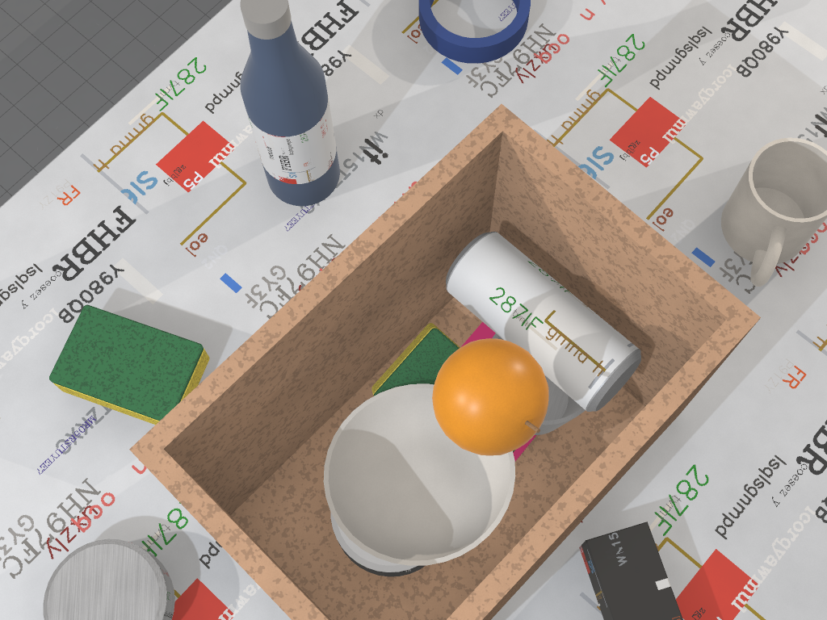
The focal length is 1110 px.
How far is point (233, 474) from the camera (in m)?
0.743
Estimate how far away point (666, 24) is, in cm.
95.3
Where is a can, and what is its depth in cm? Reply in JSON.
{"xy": [543, 320], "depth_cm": 71.5}
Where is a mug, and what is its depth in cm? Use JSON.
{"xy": [786, 191], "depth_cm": 88.8}
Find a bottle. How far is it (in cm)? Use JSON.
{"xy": [287, 106], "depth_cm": 76.0}
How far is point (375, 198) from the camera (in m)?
0.899
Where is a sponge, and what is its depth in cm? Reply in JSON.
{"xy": [128, 365], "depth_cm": 82.1}
